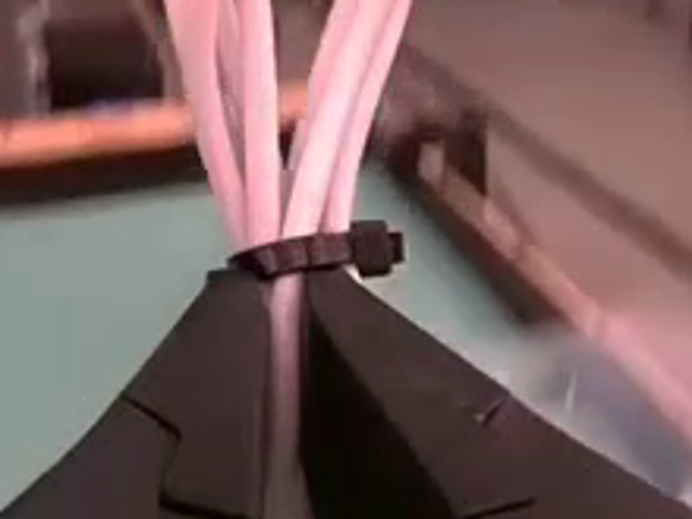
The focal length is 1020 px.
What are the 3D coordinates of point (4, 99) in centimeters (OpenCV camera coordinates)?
(-59.2, -27.6, 170.4)

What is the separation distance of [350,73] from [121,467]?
0.053m

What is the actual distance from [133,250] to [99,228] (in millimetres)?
37

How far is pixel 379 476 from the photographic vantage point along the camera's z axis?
75mm

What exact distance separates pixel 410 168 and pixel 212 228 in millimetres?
131

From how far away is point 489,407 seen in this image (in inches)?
3.02

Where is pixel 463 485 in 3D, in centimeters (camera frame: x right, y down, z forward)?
(0.7, 1.4, 6.6)

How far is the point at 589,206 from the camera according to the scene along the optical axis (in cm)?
255.3

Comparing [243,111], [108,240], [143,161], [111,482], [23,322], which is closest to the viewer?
[111,482]

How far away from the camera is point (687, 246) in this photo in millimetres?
2371

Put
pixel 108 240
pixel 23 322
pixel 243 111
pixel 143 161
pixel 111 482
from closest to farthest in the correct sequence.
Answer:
pixel 111 482 < pixel 243 111 < pixel 23 322 < pixel 108 240 < pixel 143 161

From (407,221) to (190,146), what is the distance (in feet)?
0.543

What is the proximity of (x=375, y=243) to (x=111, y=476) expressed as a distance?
0.049 m

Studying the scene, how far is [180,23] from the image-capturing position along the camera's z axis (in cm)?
10.0

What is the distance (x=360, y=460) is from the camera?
8.0 cm

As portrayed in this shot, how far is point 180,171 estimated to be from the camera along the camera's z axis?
2.150ft

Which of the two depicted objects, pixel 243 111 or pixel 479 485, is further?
pixel 243 111

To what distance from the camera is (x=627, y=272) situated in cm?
227.5

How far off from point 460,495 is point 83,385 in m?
0.421

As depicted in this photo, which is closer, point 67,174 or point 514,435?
point 514,435

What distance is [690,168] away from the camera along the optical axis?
2.754 m

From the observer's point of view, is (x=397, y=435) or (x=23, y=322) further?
(x=23, y=322)

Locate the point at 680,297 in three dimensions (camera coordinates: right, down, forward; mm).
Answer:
(659, 68, 2182)
